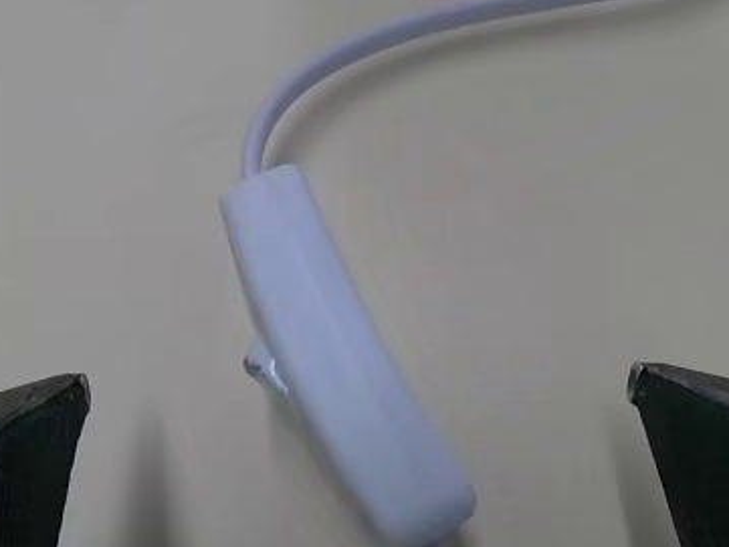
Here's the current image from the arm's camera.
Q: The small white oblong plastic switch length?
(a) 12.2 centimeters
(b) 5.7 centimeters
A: (b) 5.7 centimeters
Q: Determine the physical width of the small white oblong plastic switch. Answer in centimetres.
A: 1.4 centimeters.
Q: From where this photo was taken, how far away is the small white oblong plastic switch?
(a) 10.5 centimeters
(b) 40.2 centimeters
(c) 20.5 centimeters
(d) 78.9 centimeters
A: (a) 10.5 centimeters
